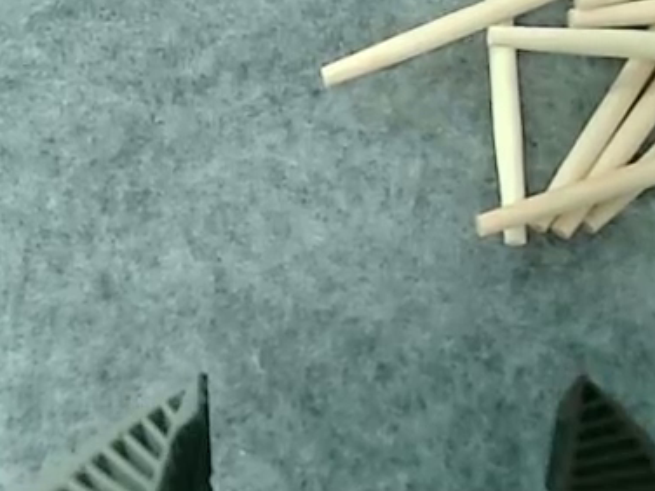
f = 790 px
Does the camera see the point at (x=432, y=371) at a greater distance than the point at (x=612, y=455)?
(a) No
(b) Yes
b
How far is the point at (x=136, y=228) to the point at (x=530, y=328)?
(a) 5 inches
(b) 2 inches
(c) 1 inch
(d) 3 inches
d
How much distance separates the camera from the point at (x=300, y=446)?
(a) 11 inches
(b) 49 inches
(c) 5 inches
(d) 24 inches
c
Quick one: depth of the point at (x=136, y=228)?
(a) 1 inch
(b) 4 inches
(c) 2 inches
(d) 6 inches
d
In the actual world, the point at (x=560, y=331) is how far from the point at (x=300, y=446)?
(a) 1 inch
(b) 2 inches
b
